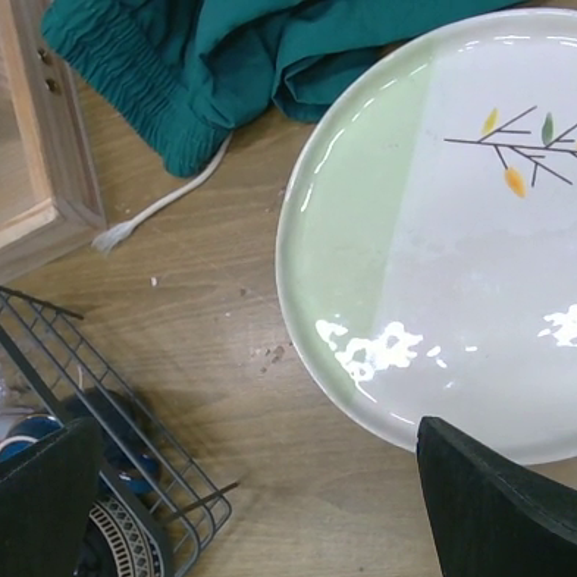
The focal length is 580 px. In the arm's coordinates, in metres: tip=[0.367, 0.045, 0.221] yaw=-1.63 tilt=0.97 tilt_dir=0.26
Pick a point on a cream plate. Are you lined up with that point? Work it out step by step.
Cream plate: pixel (508, 245)
Spot straight below the gripper: (396, 402)
Error right in the image ≈ 0.054 m
Error up in the image ≈ 0.073 m
Image right, in the arm's axes = (cos(yaw), sin(yaw)) = (cos(-1.63), sin(-1.63)) = (-0.059, -0.998)
Image up, in the arm's axes = (-sin(yaw), cos(yaw)) = (0.998, -0.059)
Move = error right · image right + error up · image up = 0.054 · (-0.059, -0.998) + 0.073 · (0.998, -0.059) = (0.070, -0.058) m
Target = tip + move = (0.367, 0.045) + (0.070, -0.058) = (0.437, -0.013) m
Length of the move = √(0.070² + (-0.058)²) = 0.091 m
Lined up (within 0.02 m)? 0.091 ≥ 0.02, so no
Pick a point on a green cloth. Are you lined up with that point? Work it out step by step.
Green cloth: pixel (173, 72)
Spot straight below the gripper: (396, 402)
Error right in the image ≈ -0.152 m
Error up in the image ≈ 0.216 m
Image right, in the arm's axes = (cos(yaw), sin(yaw)) = (cos(-1.63), sin(-1.63)) = (-0.059, -0.998)
Image up, in the arm's axes = (-sin(yaw), cos(yaw)) = (0.998, -0.059)
Move = error right · image right + error up · image up = -0.152 · (-0.059, -0.998) + 0.216 · (0.998, -0.059) = (0.225, 0.139) m
Target = tip + move = (0.367, 0.045) + (0.225, 0.139) = (0.592, 0.184) m
Length of the move = √(0.225² + 0.139²) = 0.264 m
Lined up (within 0.02 m)? 0.264 ≥ 0.02, so no
